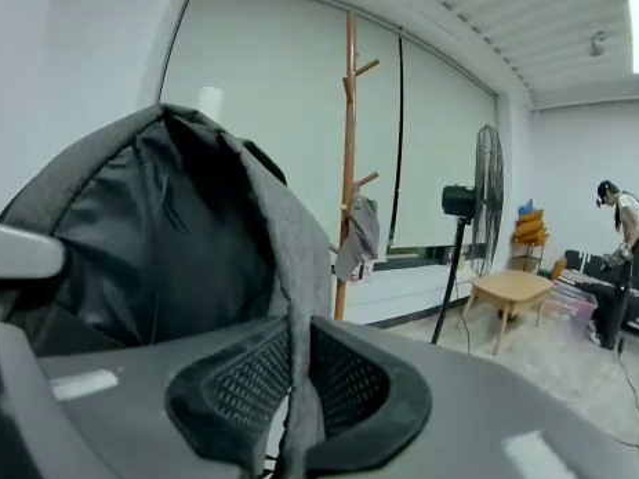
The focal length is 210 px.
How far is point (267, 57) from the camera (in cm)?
117.1
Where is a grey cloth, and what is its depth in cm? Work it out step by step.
Location: (359, 249)
Edge pixels: (351, 277), (373, 201)
Size in the image = √((373 − 351)² + (277 − 201)²) = 79 px
True size ≈ 25.2 cm
Distance from the camera = focal length × true size / size in the image = 210 × 25.2 / 79 = 67.0 cm
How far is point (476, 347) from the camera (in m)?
1.288
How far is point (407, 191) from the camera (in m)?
1.615
